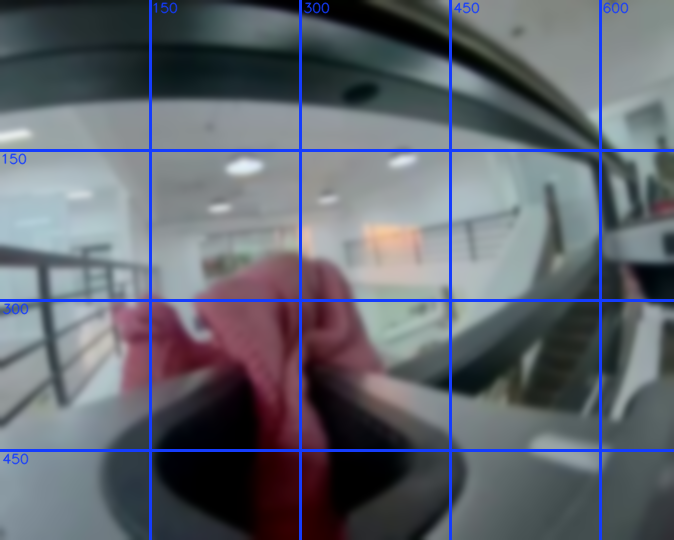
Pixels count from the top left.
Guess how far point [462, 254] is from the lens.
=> That's 18.1 feet.
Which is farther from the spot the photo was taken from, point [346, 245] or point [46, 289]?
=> point [346, 245]
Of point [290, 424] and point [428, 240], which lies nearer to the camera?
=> Point [290, 424] is closer.
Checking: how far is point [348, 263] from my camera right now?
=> I'd say 26.6 feet.
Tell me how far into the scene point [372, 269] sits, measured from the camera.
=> About 24.3 feet.
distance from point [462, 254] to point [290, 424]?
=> About 19.6 feet.
